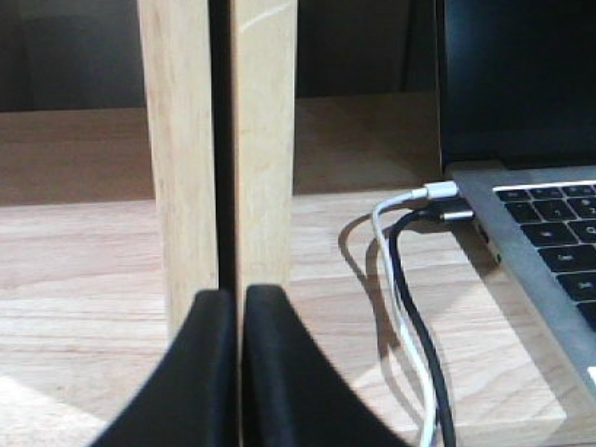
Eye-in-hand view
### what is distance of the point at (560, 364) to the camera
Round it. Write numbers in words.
thirty-two centimetres

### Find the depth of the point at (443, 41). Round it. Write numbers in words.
forty-two centimetres

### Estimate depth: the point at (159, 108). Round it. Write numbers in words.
sixteen centimetres

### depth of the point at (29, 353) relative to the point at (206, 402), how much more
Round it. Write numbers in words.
twenty-three centimetres

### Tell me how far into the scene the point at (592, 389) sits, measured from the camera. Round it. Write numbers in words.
thirty centimetres

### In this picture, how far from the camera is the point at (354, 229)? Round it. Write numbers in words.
forty centimetres

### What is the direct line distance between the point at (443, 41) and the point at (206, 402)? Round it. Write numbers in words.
thirty-seven centimetres

